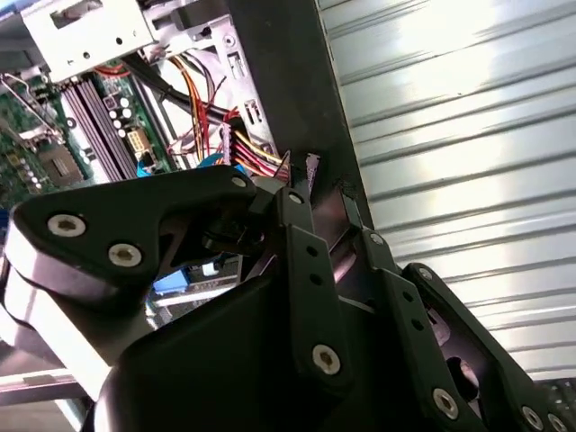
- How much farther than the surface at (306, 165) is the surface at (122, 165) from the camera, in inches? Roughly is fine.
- 8 in.
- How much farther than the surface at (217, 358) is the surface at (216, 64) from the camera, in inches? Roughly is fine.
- 10 in.
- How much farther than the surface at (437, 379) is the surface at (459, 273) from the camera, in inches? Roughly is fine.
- 13 in.
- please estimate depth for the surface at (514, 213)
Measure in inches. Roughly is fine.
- 14 in.
